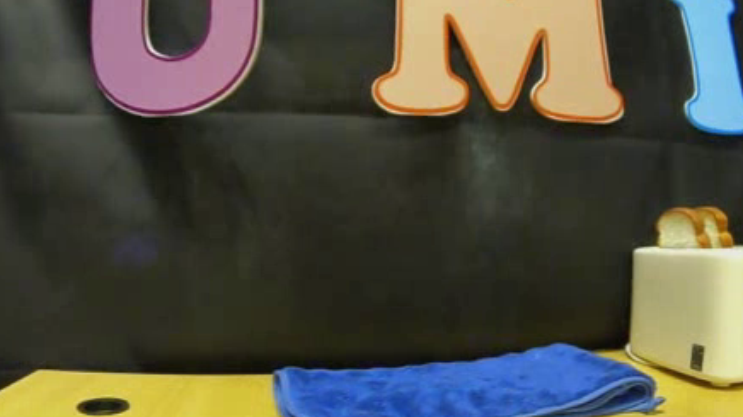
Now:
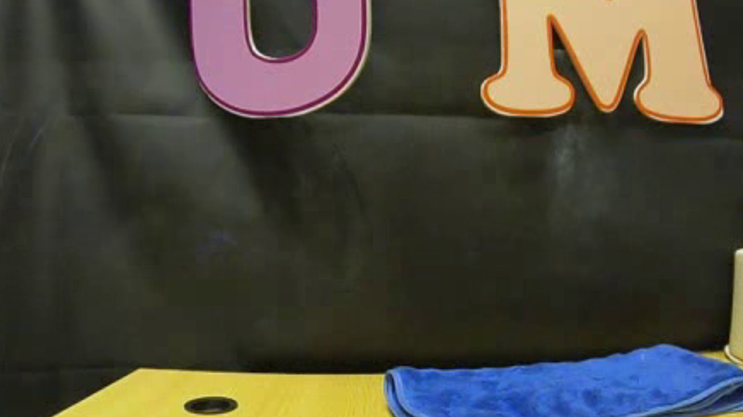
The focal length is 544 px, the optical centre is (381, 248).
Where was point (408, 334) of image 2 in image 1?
[297, 334]
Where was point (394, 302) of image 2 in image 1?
[284, 301]
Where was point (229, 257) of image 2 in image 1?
[120, 258]
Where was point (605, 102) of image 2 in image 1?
[501, 101]
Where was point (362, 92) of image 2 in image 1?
[254, 91]
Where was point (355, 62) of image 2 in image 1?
[245, 60]
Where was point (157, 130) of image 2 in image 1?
[55, 128]
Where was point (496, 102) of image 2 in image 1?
[387, 101]
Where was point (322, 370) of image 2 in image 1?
[213, 371]
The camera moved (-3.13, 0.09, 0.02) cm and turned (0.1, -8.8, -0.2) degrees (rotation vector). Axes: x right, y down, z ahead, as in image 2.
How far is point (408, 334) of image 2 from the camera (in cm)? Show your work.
In image 1: (297, 334)
Lens distortion: too large to triangulate
Depth ≈ 63.2 cm
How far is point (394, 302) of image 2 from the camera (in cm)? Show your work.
In image 1: (284, 301)
Lens distortion: too large to triangulate
Depth ≈ 63.2 cm
